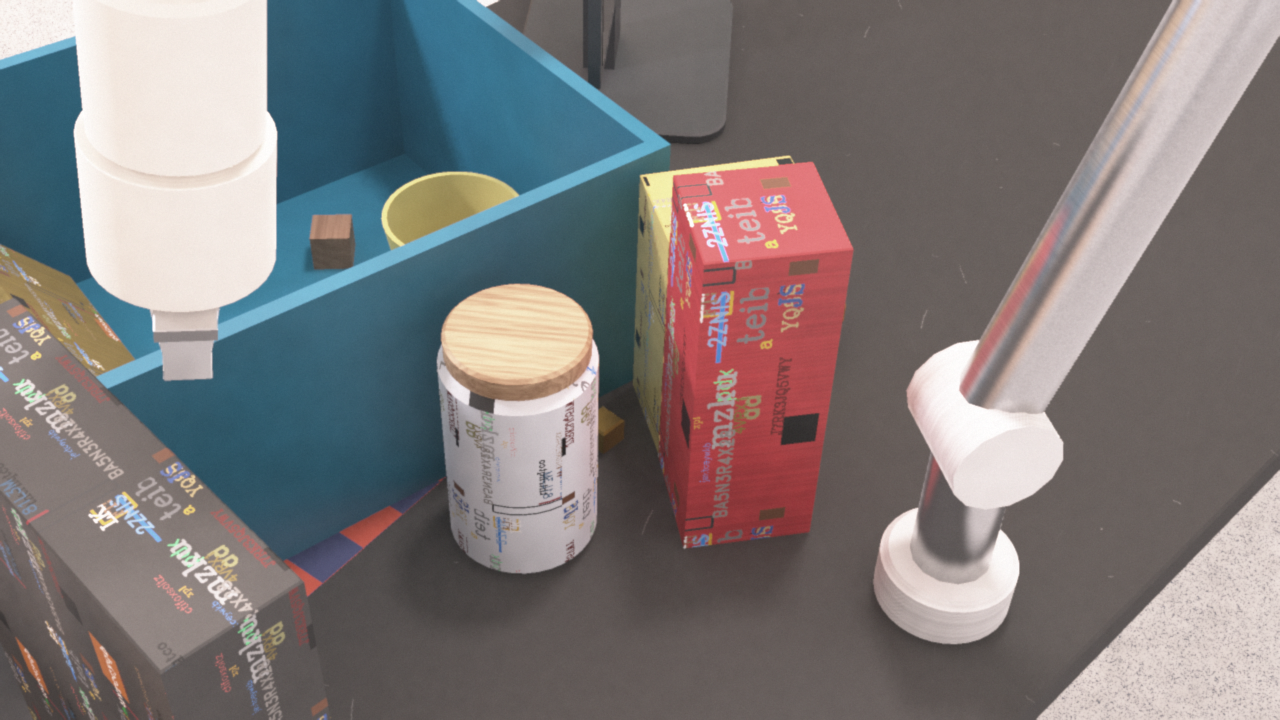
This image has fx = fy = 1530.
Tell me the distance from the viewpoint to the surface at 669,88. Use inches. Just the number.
46.9
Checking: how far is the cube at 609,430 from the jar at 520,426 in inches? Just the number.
5.9
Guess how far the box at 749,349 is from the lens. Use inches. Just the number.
30.1
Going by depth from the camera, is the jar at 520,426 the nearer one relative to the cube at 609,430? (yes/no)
Yes
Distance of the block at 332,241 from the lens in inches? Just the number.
39.9
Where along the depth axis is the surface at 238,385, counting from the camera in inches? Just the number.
29.6
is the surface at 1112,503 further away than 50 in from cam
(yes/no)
No
